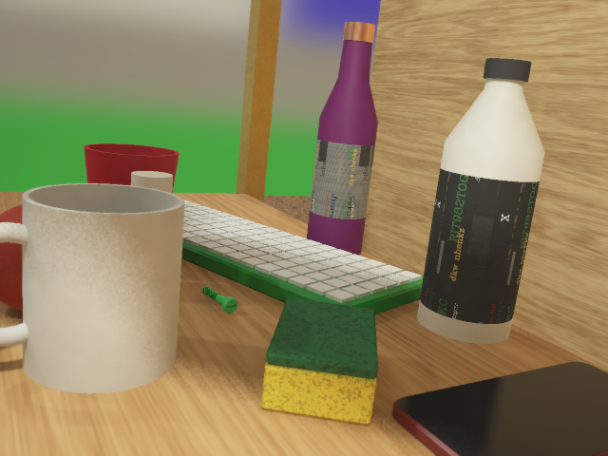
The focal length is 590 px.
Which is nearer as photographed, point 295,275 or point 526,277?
point 295,275

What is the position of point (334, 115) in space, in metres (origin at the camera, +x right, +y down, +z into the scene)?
(0.030, -0.111, 0.576)

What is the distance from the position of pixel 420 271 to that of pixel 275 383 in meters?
0.618

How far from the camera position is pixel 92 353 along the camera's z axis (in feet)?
0.957

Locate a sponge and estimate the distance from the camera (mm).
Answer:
(322, 362), 289 mm

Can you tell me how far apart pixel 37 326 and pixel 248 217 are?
0.459 metres

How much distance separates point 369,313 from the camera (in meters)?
0.362

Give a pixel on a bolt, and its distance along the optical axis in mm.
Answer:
(225, 302), 417 mm

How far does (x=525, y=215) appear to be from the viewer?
0.402 metres

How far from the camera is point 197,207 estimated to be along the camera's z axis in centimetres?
68.6

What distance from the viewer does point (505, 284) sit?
40.9cm

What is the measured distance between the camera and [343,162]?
1.904 ft

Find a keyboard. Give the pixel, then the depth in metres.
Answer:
(291,263), 0.501 metres

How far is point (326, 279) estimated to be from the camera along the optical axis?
0.470 meters

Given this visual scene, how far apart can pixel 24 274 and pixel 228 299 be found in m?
0.151

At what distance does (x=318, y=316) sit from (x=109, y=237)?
13.1 centimetres

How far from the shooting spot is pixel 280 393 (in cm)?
29.5

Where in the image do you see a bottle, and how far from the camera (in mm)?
(483, 212), 396 mm

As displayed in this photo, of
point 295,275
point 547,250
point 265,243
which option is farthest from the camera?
point 547,250

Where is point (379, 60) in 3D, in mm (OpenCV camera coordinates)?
(123, -274, 958)

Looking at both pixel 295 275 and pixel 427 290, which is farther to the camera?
pixel 295 275
